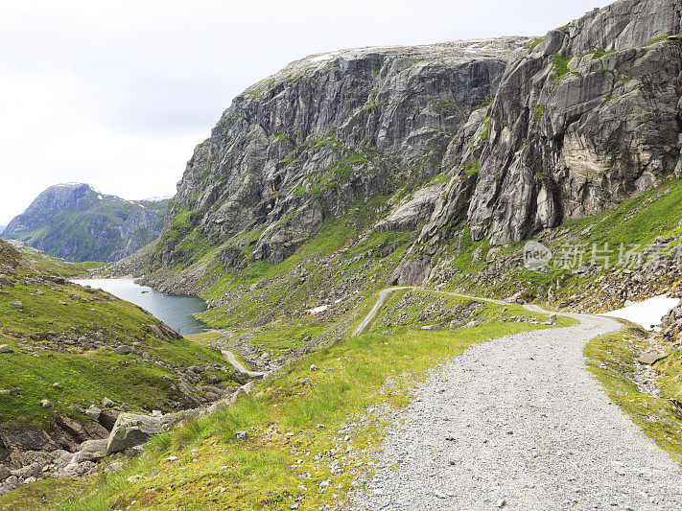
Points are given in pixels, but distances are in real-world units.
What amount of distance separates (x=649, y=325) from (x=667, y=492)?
38228 millimetres

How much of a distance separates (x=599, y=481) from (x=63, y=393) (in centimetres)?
3529

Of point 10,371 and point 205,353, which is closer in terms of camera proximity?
point 10,371

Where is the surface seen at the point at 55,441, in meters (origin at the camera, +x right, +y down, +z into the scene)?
(-19.21, 12.56, 23.30)

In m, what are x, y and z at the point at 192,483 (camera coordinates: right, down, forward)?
(-4.02, 6.21, 9.26)

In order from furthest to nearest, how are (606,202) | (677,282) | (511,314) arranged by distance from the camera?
(606,202)
(511,314)
(677,282)

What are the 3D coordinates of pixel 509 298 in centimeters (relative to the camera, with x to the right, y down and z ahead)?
(3505, 895, 6804)

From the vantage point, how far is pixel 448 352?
23829mm

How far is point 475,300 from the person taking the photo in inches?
2740

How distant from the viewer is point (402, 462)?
9.95 meters

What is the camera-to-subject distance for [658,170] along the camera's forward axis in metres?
72.9

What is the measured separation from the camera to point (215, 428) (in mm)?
13439

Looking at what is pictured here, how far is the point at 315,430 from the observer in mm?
12366

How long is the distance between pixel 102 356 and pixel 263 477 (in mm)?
38189

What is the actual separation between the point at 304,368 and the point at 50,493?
12.0 metres

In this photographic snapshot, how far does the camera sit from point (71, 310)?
49.4 metres

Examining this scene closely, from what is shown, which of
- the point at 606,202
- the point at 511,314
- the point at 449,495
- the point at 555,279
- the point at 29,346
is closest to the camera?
the point at 449,495

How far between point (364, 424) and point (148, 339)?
5274 cm

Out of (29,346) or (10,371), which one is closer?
(10,371)

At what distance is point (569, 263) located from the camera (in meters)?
68.1

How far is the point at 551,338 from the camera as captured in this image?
29771mm

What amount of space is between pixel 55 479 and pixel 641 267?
7003cm

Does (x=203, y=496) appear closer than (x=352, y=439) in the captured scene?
Yes
